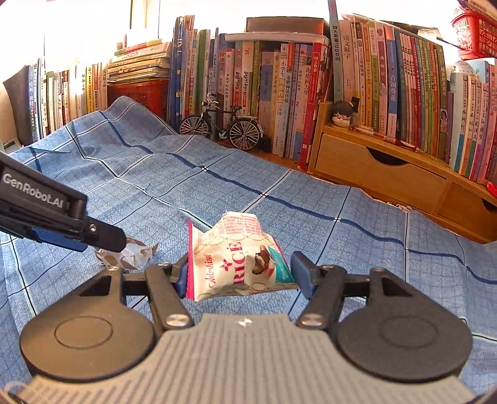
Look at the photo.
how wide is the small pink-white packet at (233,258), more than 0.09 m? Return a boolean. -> False
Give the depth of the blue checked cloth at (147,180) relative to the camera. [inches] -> 13.5 in
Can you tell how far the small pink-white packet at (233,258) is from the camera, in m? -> 0.113 m
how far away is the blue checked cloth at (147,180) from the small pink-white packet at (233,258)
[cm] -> 27.9 cm
